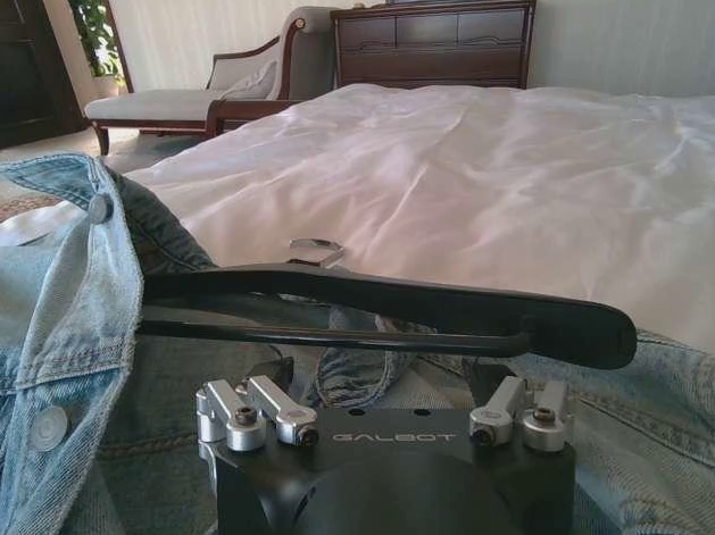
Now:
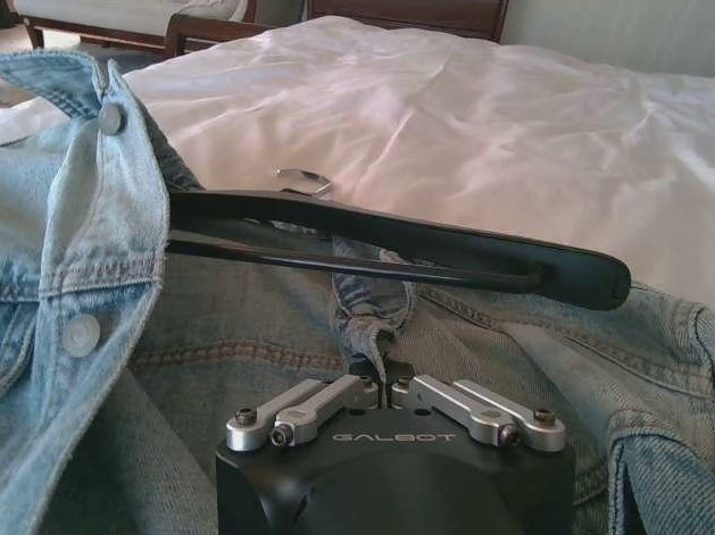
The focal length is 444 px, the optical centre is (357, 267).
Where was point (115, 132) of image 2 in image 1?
[102, 220]
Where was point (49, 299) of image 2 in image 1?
[24, 391]
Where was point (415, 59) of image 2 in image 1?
[433, 115]
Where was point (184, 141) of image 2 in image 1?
[203, 220]
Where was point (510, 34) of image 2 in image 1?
[535, 78]
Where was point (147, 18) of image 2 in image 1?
[194, 107]
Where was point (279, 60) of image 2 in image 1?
[300, 132]
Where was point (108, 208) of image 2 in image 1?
[90, 294]
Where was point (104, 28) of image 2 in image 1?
[157, 121]
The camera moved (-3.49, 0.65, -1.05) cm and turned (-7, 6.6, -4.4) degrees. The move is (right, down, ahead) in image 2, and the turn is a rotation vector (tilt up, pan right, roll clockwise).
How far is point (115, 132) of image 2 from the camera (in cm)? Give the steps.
Match in image 1: (102, 220)
Lens distortion: small
With the camera's turn undone = (102, 220) rotated by (7, -6.6, 4.4) degrees = (28, 134)
Parallax in x = 28 − 115 = -87 px
Pixels from centre = 28 − 357 = -329 px
Depth = (focal length × move right − pixels from centre × move ahead) ÷ parallax = (444 × (-3.49) − (-329) × (-1.05)) ÷ (-87) = (-1549.56 − 345.45) ÷ (-87) = -1895.01 ÷ (-87) = 21.8 cm
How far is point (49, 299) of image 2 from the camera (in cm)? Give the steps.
Match in image 1: (24, 391)
Lens distortion: small
With the camera's turn undone = (24, 391) rotated by (7, -6.6, 4.4) degrees = (-62, 314)
Parallax in x = -62 − 49 = -111 px
Pixels from centre = -62 − 357 = -419 px
Depth = (focal length × move right − pixels from centre × move ahead) ÷ parallax = (444 × (-3.49) − (-419) × (-1.05)) ÷ (-111) = (-1549.56 − 439.95) ÷ (-111) = -1989.51 ÷ (-111) = 17.9 cm
